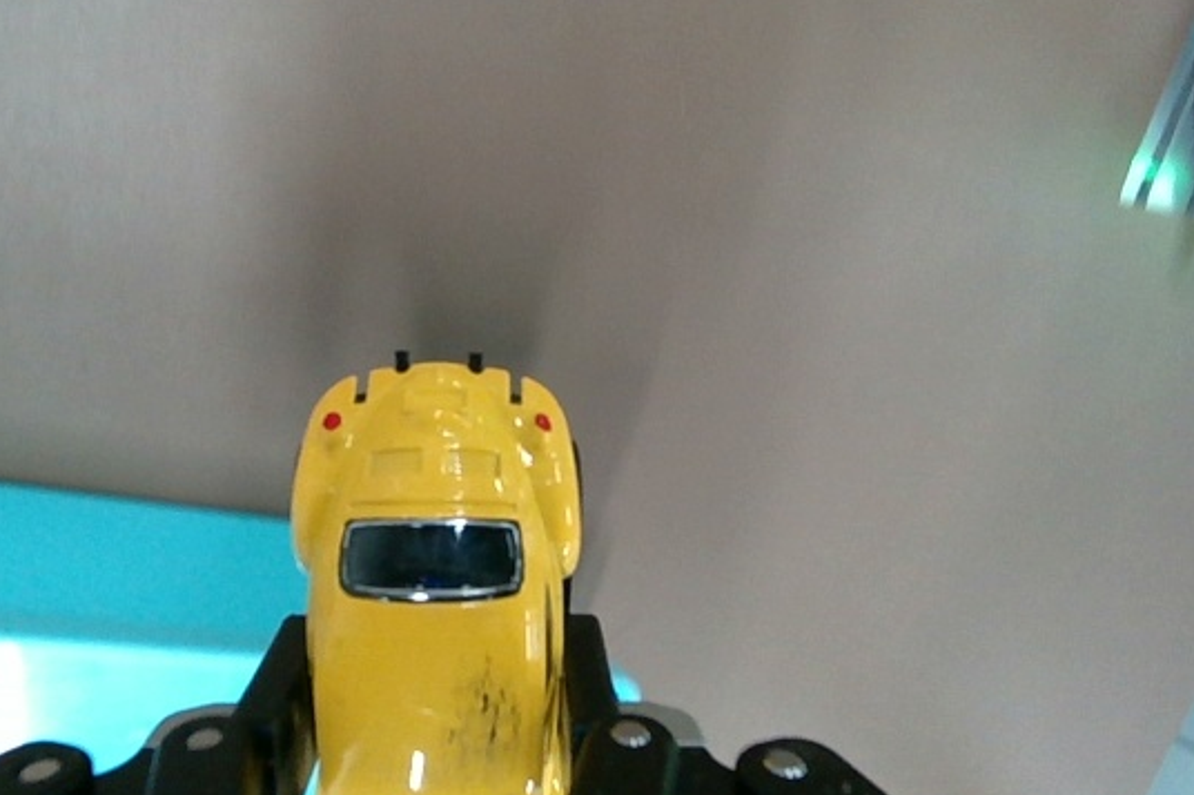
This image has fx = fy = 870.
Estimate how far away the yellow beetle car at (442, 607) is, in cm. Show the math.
Actual size ≈ 3.7 cm
Edges: (310, 607), (564, 607)
Apparent size = 564 - 310 = 254 px
Distance from the camera = focal length * actual size / apparent size = 870 * 3.7 / 254 = 12.7 cm
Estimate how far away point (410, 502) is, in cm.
12.2
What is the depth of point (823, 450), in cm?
42.7
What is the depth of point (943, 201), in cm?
39.8
